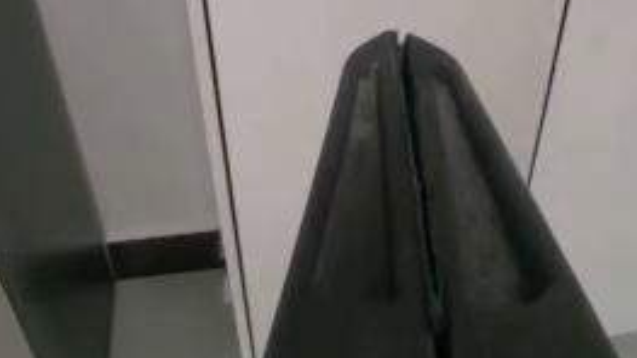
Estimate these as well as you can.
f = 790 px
What depth would a depth sensor at the camera report for point <136, 153>?

0.817 m

how far away is point <265, 269> from the camera in this shot

0.601 m

Need depth of point <512, 22> from the camera.

0.466 m

Ranking point <328, 10> and point <85, 250> by distance from the camera, which comes out farther?

point <85, 250>

Report the point-to-point distance between point <265, 269> and point <328, 10>.

0.231 m

How far into the scene is point <117, 228>, counting from the camera?

0.890 m

Is point <32, 100> more distant from the camera than 1 m? True or false?

false

Next, the distance between point <117, 228> and point <85, 250>.

0.085 m

